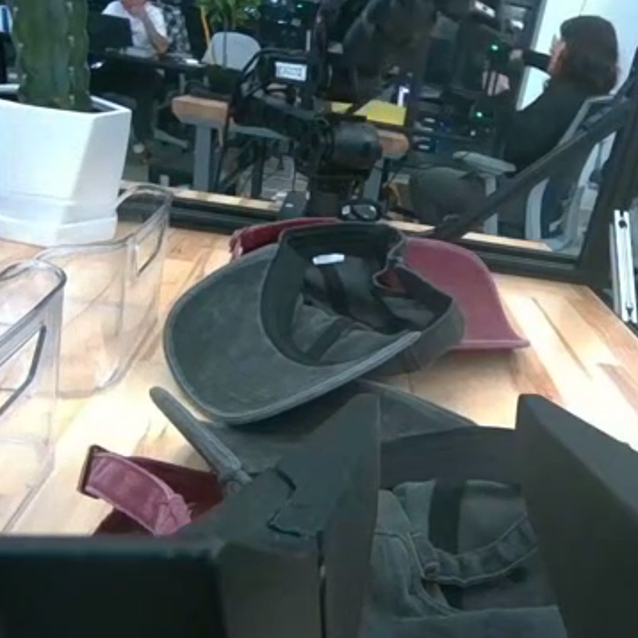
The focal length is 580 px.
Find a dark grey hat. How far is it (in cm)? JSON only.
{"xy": [314, 316], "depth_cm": 48.5}
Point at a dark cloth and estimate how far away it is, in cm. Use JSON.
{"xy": [120, 77], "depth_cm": 358.7}
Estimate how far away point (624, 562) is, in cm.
6.7
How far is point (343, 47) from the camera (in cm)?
59.9
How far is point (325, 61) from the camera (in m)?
0.618
